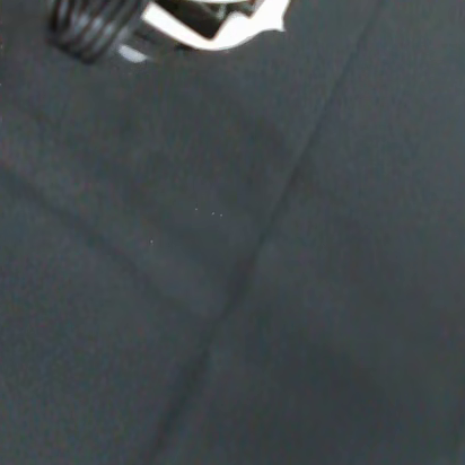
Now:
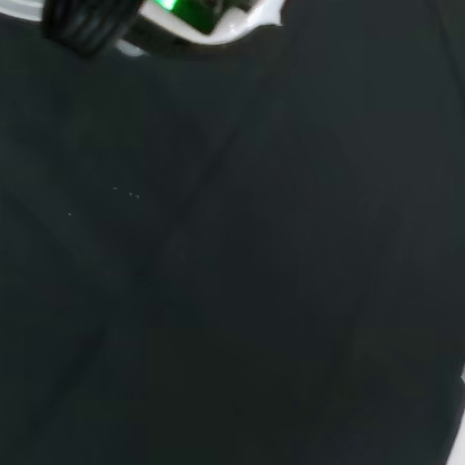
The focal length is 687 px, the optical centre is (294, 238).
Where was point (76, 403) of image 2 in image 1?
[184, 439]
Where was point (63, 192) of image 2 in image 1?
[141, 218]
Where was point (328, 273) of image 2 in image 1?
[447, 276]
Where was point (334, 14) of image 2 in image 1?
out of view
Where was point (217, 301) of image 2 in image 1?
[323, 317]
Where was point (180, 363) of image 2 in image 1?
[292, 388]
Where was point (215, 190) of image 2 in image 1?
[303, 198]
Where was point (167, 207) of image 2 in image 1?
[254, 221]
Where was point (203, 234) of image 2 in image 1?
[297, 246]
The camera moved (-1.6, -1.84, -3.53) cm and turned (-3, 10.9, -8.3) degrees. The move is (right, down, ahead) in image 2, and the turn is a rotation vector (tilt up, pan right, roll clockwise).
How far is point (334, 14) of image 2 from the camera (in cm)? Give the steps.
In image 1: out of view, so can't triangulate
Depth ≈ 51.5 cm
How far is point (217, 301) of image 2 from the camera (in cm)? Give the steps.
In image 1: (323, 317)
Lens distortion: small
Corrected for the turn = (323, 317) rotated by (3, -10.9, 8.3) degrees = (183, 275)
Disparity in x = 183 - 217 = -34 px
Pixels from centre = 183 - 294 = -111 px
Depth = (focal length * move right - pixels from centre * move ahead) / disparity = (687 * (-1.6) - (-111) * (-3.53)) / (-34) = (-1099.2 - 391.83) / (-34) = -1491.03 / (-34) = 43.9 cm
